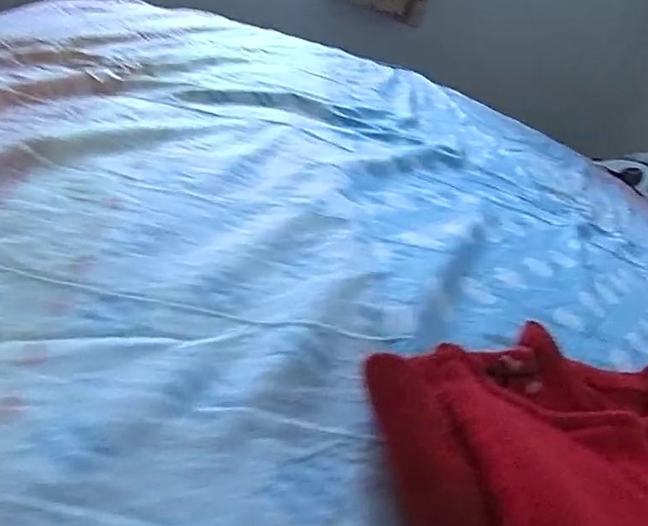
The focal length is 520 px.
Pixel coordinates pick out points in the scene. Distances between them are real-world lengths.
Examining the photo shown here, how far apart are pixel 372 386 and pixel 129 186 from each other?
208 mm

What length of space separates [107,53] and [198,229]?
0.408 metres

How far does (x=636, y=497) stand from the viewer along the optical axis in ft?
0.660

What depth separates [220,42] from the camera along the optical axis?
81.1cm

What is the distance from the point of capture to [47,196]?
0.899 ft

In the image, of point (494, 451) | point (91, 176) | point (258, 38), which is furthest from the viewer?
point (258, 38)

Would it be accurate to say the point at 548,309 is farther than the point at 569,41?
No

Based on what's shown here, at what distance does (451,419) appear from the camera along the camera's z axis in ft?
0.597

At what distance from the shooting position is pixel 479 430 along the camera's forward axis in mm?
177

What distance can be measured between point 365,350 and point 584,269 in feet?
1.079

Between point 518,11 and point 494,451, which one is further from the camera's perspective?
point 518,11

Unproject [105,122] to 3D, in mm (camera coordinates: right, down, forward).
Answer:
(-170, -120, 379)

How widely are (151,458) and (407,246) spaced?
0.236 metres

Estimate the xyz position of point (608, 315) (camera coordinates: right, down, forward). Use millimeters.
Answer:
(253, 35, 413)

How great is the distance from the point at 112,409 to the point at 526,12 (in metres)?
2.178

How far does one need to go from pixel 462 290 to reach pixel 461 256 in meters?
0.042

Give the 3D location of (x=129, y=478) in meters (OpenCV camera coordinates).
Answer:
(-0.066, 0.069, 0.153)

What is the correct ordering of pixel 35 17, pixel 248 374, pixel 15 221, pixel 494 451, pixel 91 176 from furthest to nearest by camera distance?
pixel 35 17, pixel 91 176, pixel 15 221, pixel 248 374, pixel 494 451

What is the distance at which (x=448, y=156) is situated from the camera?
2.040ft

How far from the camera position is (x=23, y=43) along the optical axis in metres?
0.528

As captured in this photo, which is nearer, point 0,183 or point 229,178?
point 0,183

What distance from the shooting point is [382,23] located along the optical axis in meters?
1.865

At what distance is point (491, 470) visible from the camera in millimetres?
162
